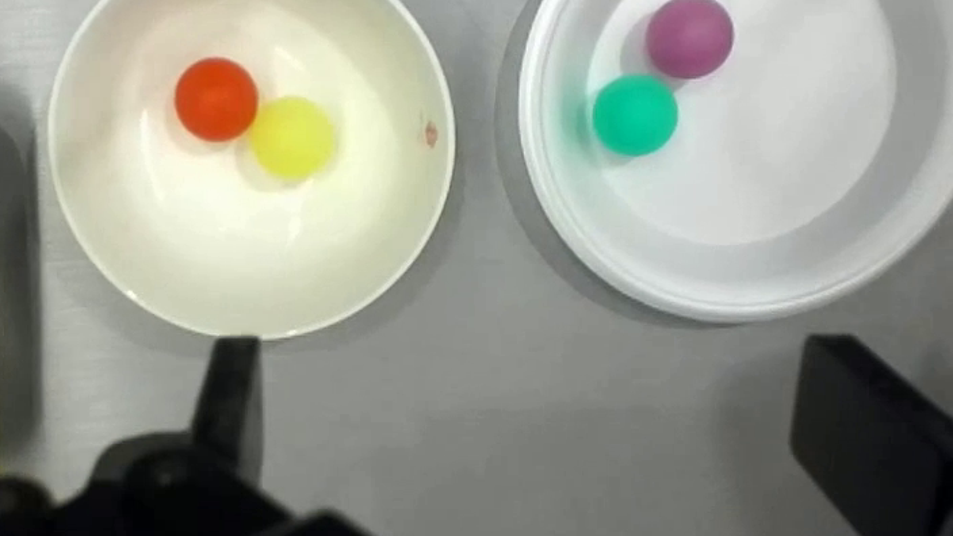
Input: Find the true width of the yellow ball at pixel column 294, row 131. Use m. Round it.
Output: Probably around 0.04 m.
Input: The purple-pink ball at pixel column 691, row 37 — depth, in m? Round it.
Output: Roughly 0.47 m.
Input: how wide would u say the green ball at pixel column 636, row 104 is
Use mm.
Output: Just about 39 mm.
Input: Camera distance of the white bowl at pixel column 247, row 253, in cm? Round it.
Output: It's roughly 50 cm from the lens.
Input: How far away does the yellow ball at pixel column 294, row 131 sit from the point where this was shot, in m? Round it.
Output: I'd estimate 0.47 m.
